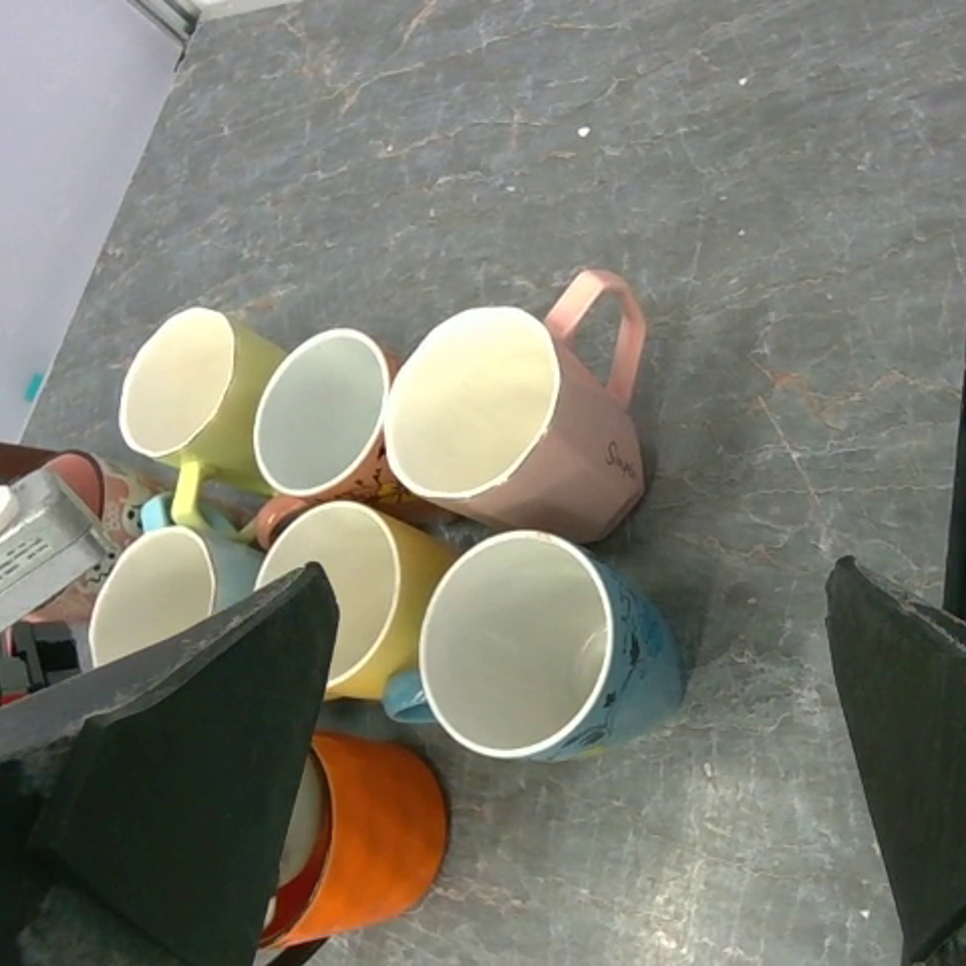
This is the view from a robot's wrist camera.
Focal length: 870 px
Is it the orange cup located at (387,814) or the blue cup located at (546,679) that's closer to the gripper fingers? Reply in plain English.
Comparing distances from the fingertips to the orange cup located at (387,814) and to the blue cup located at (546,679), the shorter one belongs to the blue cup.

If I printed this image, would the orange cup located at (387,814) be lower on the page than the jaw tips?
Yes.

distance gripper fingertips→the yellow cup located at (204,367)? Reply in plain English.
Distance from the fingertips to the yellow cup located at (204,367): 355 mm.

